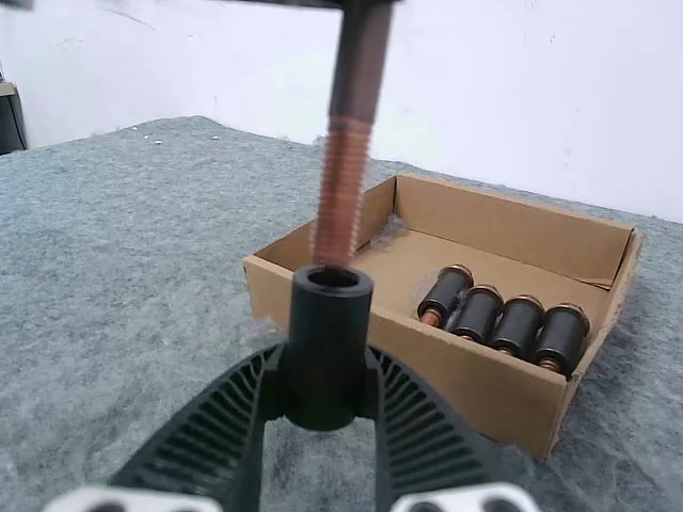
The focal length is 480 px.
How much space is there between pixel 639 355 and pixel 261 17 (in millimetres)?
497

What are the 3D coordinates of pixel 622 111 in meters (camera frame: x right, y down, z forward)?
(0.206, -0.111, 0.367)

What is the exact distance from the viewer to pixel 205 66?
0.618 metres

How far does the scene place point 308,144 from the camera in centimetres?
56.4

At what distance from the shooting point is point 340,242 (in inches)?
4.05

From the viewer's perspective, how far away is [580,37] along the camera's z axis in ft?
1.199

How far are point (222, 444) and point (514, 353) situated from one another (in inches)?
6.35

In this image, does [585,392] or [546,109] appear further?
[546,109]

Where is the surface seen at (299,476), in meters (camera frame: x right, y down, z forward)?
(-0.019, 0.078, 0.171)

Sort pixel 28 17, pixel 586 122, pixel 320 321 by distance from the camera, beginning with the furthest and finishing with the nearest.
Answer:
pixel 28 17 → pixel 586 122 → pixel 320 321

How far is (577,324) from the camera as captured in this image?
0.732ft

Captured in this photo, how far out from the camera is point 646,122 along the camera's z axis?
1.184 feet

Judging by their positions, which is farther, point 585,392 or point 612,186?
point 612,186

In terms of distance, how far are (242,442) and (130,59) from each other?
0.764 m

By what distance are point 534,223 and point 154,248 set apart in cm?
24.9

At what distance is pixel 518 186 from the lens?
435 mm

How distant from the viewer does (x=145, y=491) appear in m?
0.069

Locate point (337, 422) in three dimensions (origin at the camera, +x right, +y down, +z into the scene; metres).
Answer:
(-0.003, 0.037, 0.108)

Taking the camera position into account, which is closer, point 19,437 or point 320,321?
point 320,321

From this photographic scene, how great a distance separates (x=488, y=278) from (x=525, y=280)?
0.072 ft

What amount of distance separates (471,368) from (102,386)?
15.7cm

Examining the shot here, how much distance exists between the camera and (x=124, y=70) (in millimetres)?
725

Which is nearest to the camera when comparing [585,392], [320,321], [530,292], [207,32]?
[320,321]
